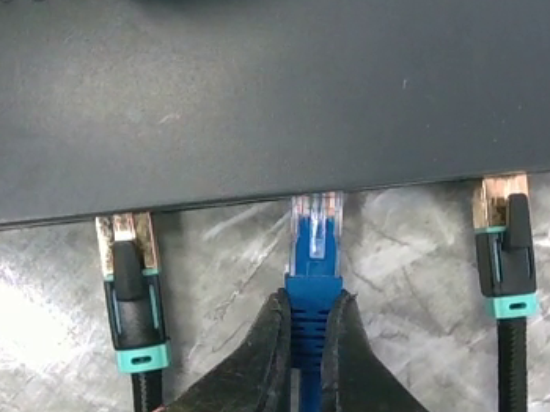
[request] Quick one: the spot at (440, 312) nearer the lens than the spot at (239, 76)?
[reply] No.
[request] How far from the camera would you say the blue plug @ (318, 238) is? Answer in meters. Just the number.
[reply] 0.143
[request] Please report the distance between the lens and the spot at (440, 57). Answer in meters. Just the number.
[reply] 0.135
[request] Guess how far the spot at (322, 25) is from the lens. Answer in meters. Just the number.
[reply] 0.133
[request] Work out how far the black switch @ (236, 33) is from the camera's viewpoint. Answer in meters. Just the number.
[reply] 0.132
